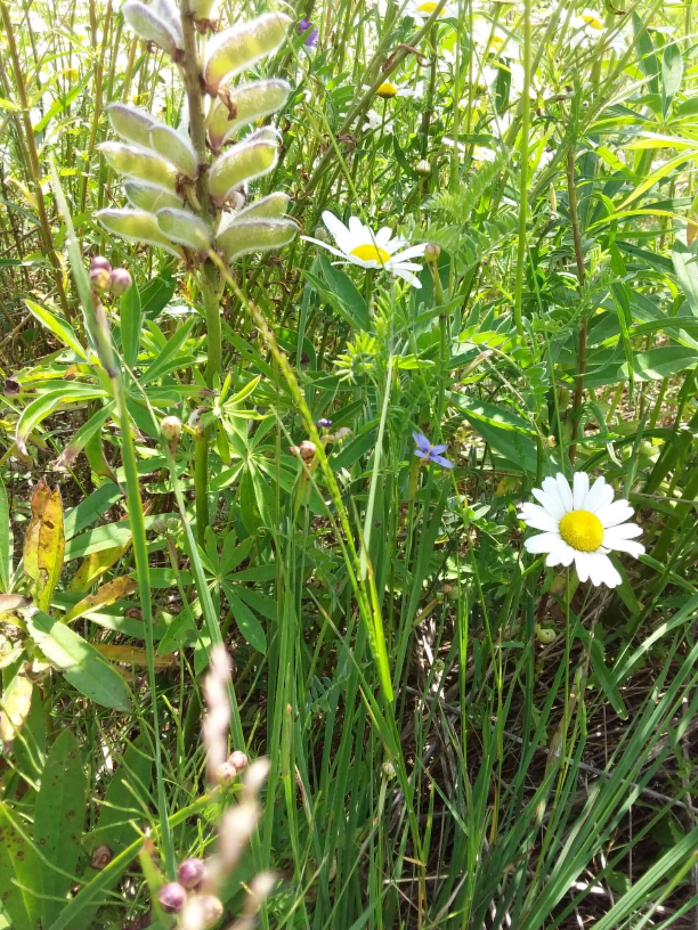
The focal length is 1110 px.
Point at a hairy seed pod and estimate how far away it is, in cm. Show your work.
Location: (137, 228)
Endpoints: (97, 211), (183, 253)
Size in the image = sqrt((183 - 97)^2 + (253 - 211)^2) = 96 px
Actual size: about 3.3 cm
Distance from the camera = focal length * actual size / size in the image = 1110 * 3.3 / 96 = 38.2 cm
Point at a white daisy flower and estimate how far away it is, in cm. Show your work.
Location: (580, 526)
Endpoints: (533, 493), (635, 557)
Size in the image = sqrt((635 - 533)^2 + (557 - 493)^2) = 120 px
Actual size: about 4.8 cm
Distance from the camera = focal length * actual size / size in the image = 1110 * 4.8 / 120 = 44.4 cm
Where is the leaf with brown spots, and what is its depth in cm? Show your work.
Location: (45, 543)
Endpoints: (42, 609), (45, 479)
Size in the image = sqrt((45 - 42)^2 + (609 - 479)^2) = 130 px
Actual size: about 5.1 cm
Distance from the camera = focal length * actual size / size in the image = 1110 * 5.1 / 130 = 43.5 cm
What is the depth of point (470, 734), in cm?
49.5
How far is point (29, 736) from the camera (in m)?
0.414
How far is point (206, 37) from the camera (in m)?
0.365
